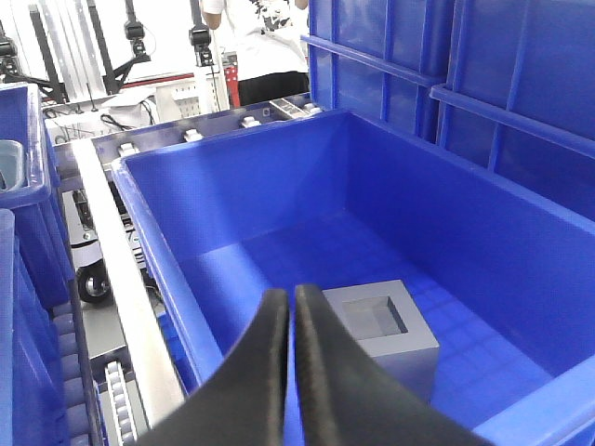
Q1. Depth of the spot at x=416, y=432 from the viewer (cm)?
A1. The spot at x=416, y=432 sits about 6.0 cm away.

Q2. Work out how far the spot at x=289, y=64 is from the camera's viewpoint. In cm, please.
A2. Its depth is about 175.0 cm.

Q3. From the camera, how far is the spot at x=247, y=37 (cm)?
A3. 179.4 cm, roughly.

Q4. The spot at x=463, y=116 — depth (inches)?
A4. Estimated at 27.1 in.

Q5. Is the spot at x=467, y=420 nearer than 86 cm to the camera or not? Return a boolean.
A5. true

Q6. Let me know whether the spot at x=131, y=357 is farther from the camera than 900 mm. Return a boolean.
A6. false

